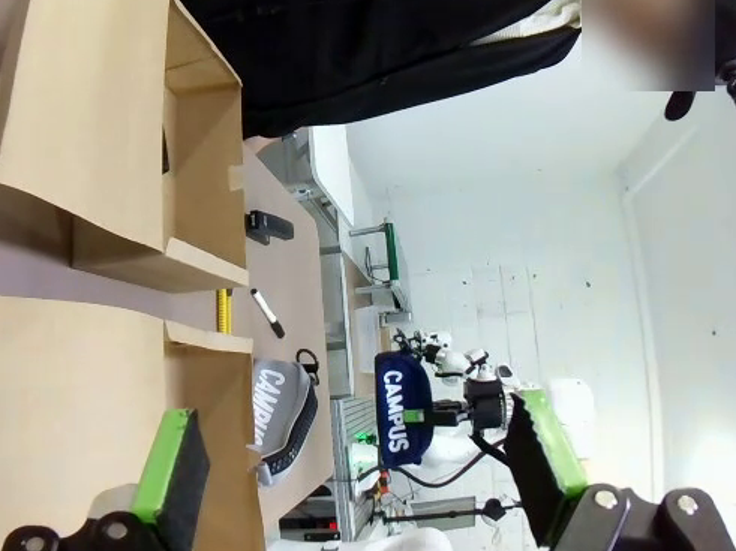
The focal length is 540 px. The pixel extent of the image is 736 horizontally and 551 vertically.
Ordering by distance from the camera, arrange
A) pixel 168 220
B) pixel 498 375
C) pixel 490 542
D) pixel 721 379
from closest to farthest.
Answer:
pixel 168 220 < pixel 498 375 < pixel 721 379 < pixel 490 542

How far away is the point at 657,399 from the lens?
3.383 m

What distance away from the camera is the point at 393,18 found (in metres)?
0.694

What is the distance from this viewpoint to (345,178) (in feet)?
6.096

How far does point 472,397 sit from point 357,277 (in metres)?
1.388

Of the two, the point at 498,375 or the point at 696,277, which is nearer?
the point at 498,375

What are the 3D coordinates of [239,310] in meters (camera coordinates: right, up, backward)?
(-0.179, -0.049, -0.740)

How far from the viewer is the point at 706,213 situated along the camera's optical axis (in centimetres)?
285.2

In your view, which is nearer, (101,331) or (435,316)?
(101,331)

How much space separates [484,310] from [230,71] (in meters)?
3.293

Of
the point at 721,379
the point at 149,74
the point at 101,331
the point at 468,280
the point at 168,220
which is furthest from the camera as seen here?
the point at 468,280

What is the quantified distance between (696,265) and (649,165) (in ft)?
2.732

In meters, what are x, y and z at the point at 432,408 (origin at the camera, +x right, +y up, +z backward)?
(0.117, -0.236, -0.950)

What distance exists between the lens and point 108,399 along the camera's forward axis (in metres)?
0.296

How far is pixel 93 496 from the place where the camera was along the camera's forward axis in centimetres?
26.5

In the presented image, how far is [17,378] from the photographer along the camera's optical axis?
0.241 meters

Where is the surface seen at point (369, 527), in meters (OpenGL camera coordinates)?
(0.020, -1.118, -2.238)

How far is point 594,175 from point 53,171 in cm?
411.4

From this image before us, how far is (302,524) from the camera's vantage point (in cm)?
222.3

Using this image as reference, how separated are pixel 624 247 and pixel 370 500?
2.608 meters

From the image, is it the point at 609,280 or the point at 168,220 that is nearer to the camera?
the point at 168,220

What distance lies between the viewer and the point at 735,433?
2545 millimetres

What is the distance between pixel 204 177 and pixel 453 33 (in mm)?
407
